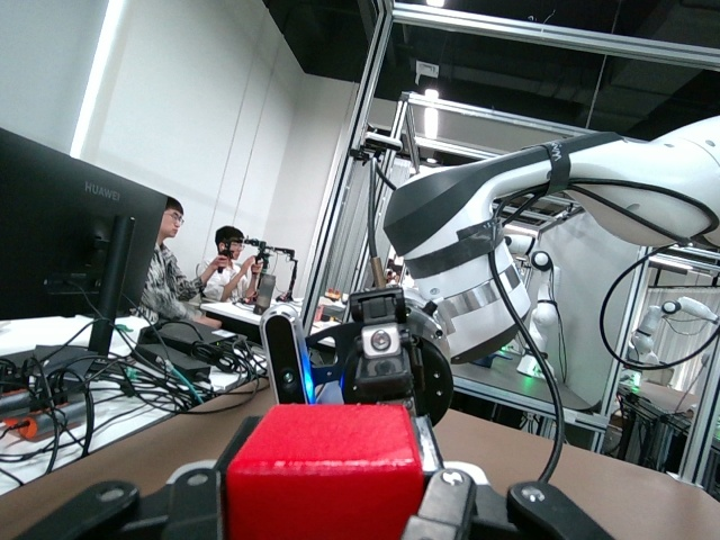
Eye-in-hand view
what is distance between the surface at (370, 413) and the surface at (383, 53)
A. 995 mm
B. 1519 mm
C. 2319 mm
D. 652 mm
B. 1519 mm
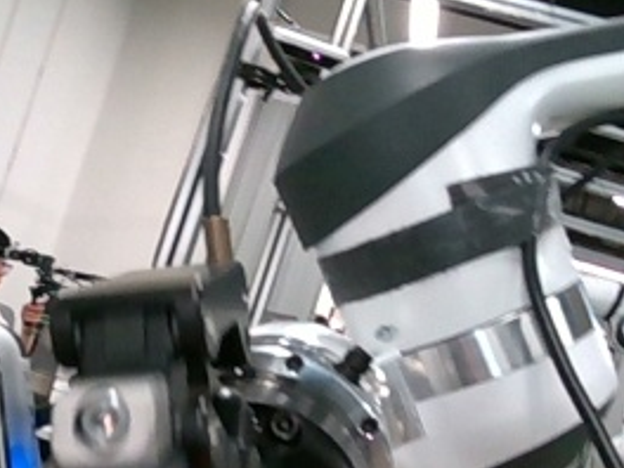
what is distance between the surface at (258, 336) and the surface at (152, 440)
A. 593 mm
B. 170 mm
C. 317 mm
B. 170 mm
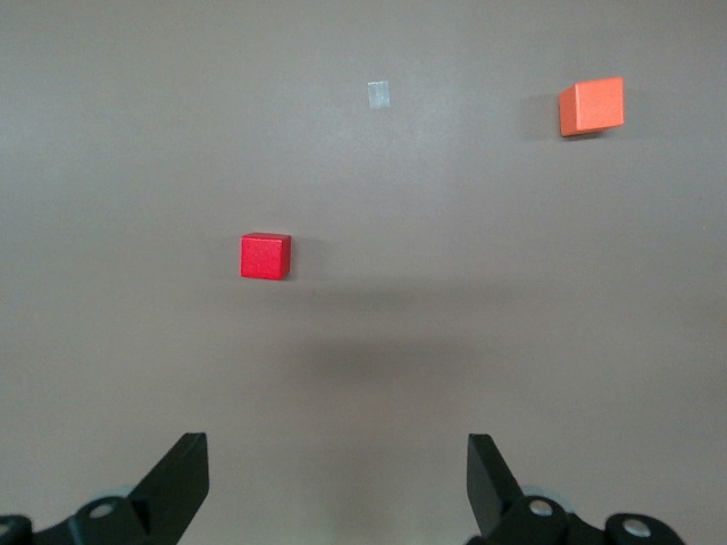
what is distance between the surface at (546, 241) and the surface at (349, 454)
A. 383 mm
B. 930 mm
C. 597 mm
A. 383 mm
